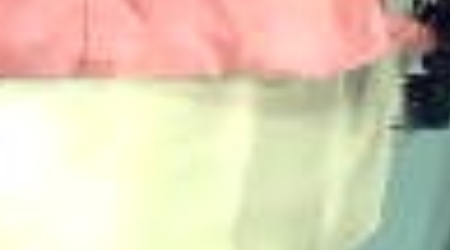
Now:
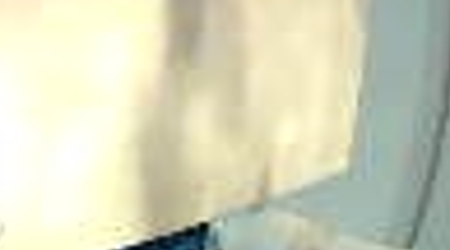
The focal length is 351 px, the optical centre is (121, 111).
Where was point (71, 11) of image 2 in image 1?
[108, 197]
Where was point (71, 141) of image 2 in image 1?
out of view
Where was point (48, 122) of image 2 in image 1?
out of view
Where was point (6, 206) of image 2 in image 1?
out of view
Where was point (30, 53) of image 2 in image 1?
out of view
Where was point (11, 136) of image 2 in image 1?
out of view
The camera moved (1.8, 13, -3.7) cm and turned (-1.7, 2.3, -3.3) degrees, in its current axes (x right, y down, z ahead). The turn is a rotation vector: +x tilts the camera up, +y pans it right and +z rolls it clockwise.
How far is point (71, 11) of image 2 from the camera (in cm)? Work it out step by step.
Match in image 1: (108, 197)
Lens distortion: small
Without the rotation = (108, 197) rotated by (1.7, -2.3, 3.3) degrees = (89, 185)
Parallax in y = 185 - 11 = 174 px
Pixels from centre = 185 - 111 = 74 px
Depth = (focal length * move down - pixels from centre * move ahead) / parallax = (351 * 13 - 74 * (-3.7)) / 174 = (4563 - (-273.8)) / 174 = 4836.8 / 174 = 27.8 cm
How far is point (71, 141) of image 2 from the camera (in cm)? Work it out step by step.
Match in image 1: out of view, so can't triangulate
Depth by eye ~ 29.3 cm
